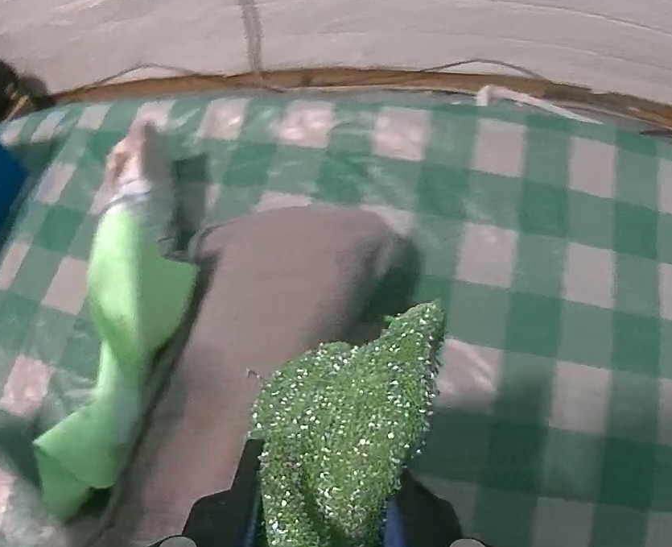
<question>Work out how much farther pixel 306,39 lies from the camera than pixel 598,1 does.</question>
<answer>About 21.7 cm further away.</answer>
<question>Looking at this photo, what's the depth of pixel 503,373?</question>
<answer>The depth is 23.7 cm.</answer>
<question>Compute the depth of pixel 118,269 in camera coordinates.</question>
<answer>It's roughly 21.9 cm from the lens.</answer>
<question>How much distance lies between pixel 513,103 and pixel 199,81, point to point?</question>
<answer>62.3 cm</answer>
